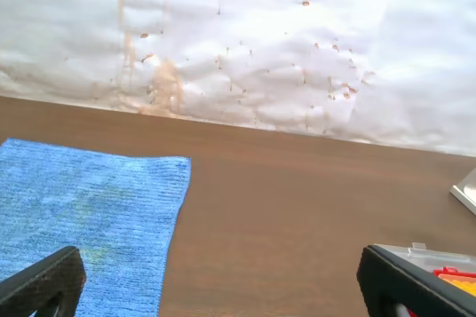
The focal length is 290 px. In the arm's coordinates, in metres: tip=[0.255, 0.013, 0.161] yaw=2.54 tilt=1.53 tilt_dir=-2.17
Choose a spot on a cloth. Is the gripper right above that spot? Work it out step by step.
Cloth: at (45, 197)
Going straight down, the gripper lands: below the picture
Gap right in the picture ≈ -0.207 m
Gap up in the picture ≈ 0.208 m
Picture right, in the arm's axes = (cos(yaw), sin(yaw)) = (cos(2.54), sin(2.54)) = (-0.824, 0.566)
Picture up, in the arm's axes = (-sin(yaw), cos(yaw)) = (-0.566, -0.824)
Move = gap right * picture right + gap up * picture up = -0.207 * (-0.824, 0.566) + 0.208 * (-0.566, -0.824) = (0.053, -0.289) m
Target = tip + move = (0.255, 0.013) + (0.053, -0.289) = (0.308, -0.276) m
Length of the move = sqrt(0.053^2 + (-0.289)^2) = 0.294 m
Lined up (within 0.02 m)? 0.294 >= 0.02, so no
